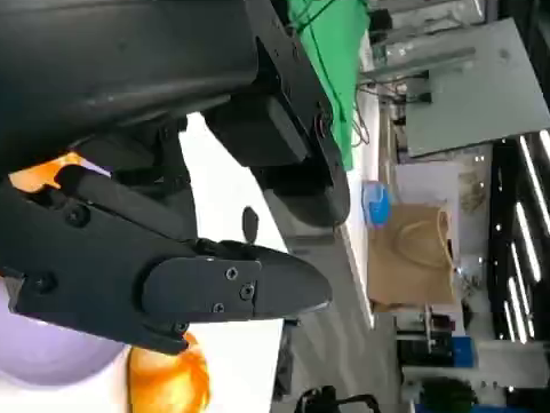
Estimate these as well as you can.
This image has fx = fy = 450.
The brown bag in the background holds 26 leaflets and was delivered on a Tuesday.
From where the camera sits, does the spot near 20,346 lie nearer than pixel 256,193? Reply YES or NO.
YES
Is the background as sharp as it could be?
No, the background looks somewhat soft and grainy.
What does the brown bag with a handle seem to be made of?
Paper
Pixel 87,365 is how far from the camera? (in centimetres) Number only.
31.0
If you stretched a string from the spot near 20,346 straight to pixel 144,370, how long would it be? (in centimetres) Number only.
11.6
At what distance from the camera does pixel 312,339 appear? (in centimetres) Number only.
326.7
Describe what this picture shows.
A black gripper reaches over a white table with a purple round object and orange-and-white items, with a brown bag, a green cloth and a bright-lit room behind, all turned sideways.
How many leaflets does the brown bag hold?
26 leaflets
